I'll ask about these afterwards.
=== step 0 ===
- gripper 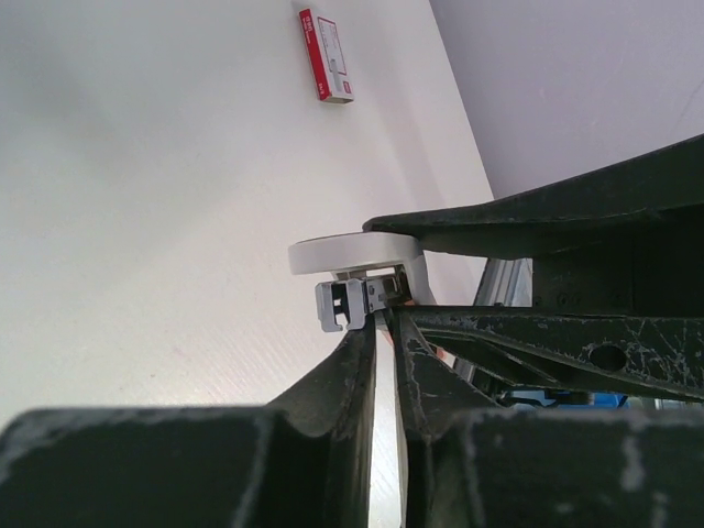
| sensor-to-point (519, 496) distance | 0.029 meters |
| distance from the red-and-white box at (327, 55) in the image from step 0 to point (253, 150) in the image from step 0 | 0.118 meters |
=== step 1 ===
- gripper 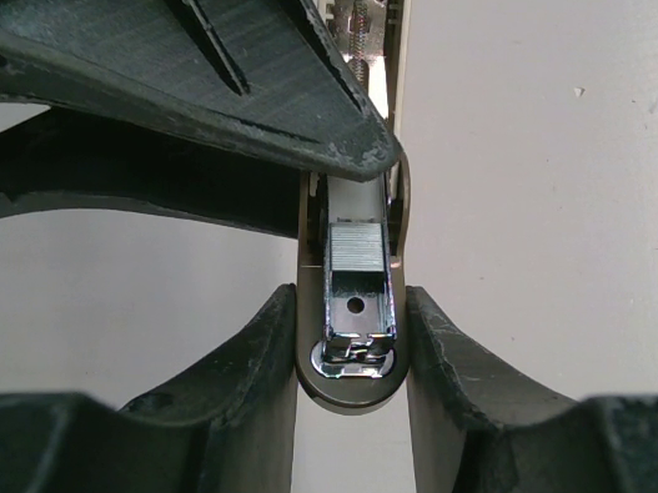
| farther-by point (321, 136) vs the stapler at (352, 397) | 0.039 meters |
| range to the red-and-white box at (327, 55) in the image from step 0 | 0.373 meters |
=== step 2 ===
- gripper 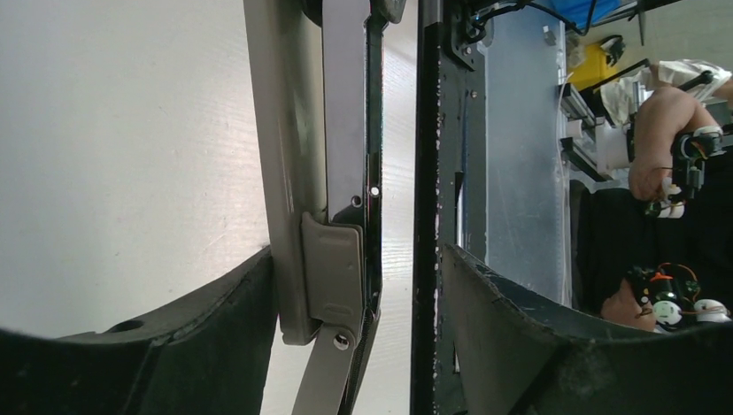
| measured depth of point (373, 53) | 0.114 meters |
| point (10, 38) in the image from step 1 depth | 0.095 meters |
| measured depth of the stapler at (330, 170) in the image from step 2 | 0.121 meters |
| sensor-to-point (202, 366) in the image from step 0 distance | 0.257 meters |
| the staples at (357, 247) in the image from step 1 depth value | 0.124 meters |
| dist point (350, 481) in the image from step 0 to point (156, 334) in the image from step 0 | 0.199 meters |
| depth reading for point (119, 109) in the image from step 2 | 0.190 meters |
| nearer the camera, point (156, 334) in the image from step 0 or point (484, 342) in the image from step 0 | point (484, 342) in the image from step 0 |
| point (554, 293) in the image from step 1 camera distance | 0.290 meters |
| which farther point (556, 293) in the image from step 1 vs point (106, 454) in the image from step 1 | point (556, 293) in the image from step 1 |
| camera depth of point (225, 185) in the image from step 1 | 0.160 meters |
